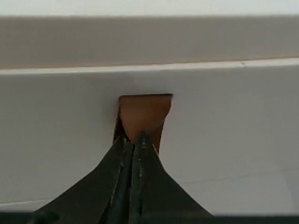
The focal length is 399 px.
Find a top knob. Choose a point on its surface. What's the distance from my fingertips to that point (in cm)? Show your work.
Where the fingertips would meet: at (134, 145), depth ≈ 14.9 cm
Top knob: at (146, 110), depth ≈ 14.0 cm
Forward = object depth - fingertip depth = 14.0 - 14.9 = -0.9 cm
Right of the fingertips ≈ 0.5 cm
Down from the fingertips ≈ -1.3 cm
Distance = √(forward² + right² + down²) = √((-0.9)² + 0.5² + (-1.3)²) = 1.7 cm
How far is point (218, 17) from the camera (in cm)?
12.4
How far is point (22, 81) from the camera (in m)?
0.124
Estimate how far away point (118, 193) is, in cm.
9.1
